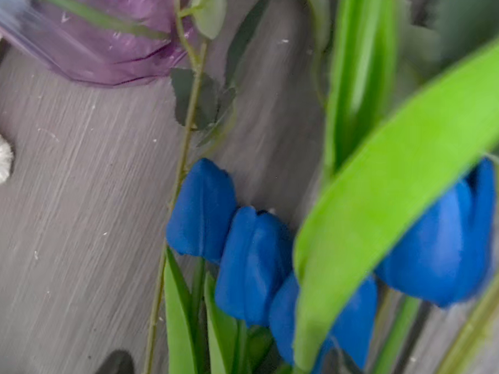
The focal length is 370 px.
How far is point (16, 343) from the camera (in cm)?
26.9
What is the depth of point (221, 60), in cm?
19.3
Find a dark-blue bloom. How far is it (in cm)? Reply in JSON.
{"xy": [197, 228], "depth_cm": 15.9}
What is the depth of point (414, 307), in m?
0.137
